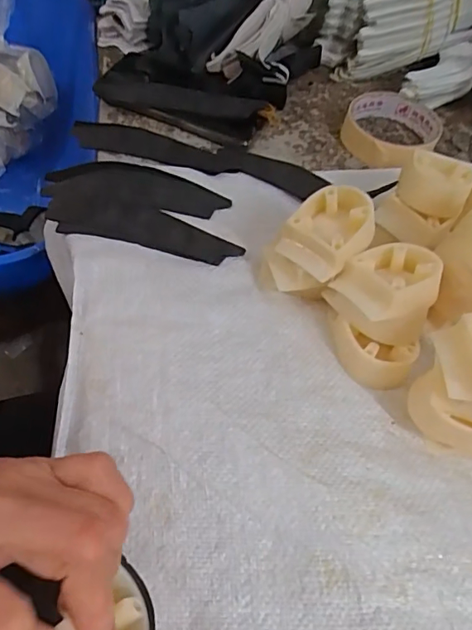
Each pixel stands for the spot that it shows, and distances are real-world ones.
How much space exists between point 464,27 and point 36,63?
1.773 feet

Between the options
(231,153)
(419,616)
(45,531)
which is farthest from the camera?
(231,153)

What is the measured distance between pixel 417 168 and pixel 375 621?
299 mm

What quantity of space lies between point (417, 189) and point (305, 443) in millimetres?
206

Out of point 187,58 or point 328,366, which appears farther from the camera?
point 187,58

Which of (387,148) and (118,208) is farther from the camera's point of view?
(387,148)

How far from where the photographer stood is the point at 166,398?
302 mm

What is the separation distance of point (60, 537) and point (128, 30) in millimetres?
530

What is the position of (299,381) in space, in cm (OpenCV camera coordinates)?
(4.1, 4.4, 33.0)

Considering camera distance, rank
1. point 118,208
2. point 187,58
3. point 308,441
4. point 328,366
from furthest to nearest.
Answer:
point 187,58, point 118,208, point 328,366, point 308,441

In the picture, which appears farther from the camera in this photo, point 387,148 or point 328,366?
point 387,148

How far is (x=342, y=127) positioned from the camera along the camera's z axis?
49.3 cm

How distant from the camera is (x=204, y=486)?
276 mm

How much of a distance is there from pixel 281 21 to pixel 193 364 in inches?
15.01

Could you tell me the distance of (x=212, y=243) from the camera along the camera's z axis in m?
0.384

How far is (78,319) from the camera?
33.0cm

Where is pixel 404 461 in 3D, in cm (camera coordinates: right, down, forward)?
(10.0, 8.9, 30.6)

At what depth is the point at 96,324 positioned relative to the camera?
1.081 ft

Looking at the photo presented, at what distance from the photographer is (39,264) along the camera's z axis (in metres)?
0.522

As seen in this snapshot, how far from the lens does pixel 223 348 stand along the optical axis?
1.094 ft

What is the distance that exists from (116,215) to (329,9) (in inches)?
13.73

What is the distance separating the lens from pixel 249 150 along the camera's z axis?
0.464 meters

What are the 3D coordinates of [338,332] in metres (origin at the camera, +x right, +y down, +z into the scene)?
(0.068, 0.013, 0.345)
